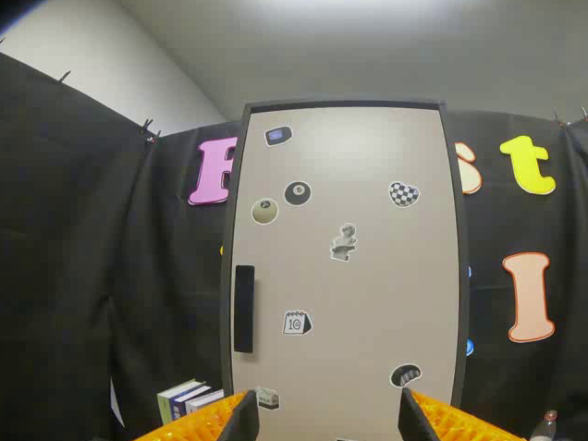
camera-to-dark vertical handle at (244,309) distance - 42.8 centimeters
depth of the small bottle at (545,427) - 45.2 centimeters
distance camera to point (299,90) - 223.7 centimeters
